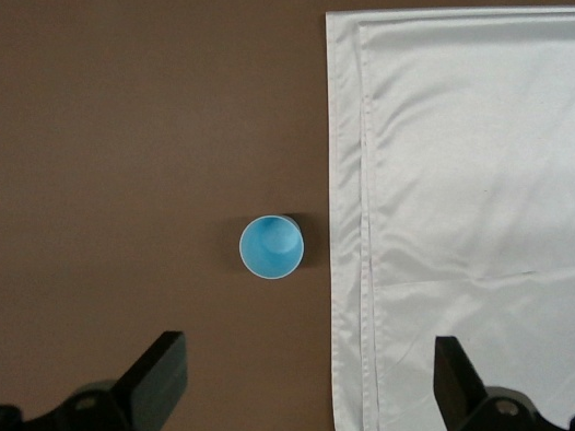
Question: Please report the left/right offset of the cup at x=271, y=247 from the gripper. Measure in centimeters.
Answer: 8.2 cm to the left

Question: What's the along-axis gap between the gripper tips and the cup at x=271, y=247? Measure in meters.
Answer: 0.421 m

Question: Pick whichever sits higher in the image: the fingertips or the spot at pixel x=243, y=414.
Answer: the fingertips

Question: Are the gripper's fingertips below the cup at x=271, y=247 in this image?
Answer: yes

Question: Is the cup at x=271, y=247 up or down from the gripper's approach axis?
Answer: down

